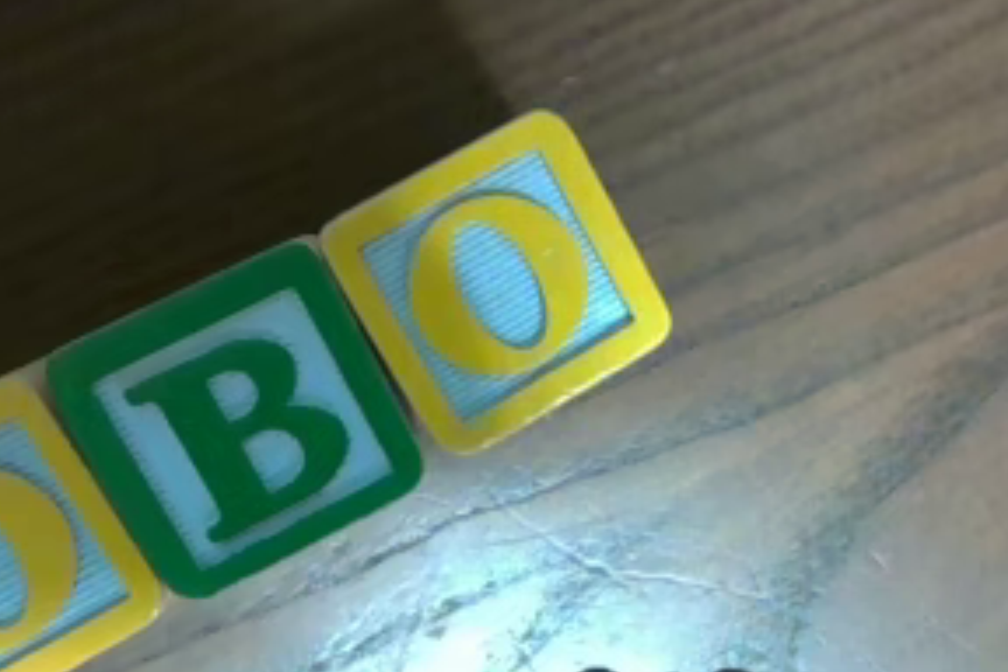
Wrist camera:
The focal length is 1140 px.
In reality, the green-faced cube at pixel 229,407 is 30 millimetres wide.
